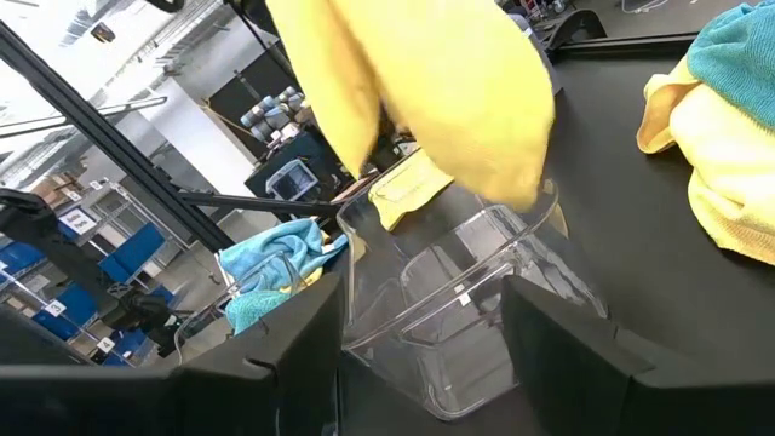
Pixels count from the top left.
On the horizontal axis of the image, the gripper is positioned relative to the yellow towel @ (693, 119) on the left.
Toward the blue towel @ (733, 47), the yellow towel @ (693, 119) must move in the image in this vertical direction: up.
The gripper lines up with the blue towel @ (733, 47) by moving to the right.
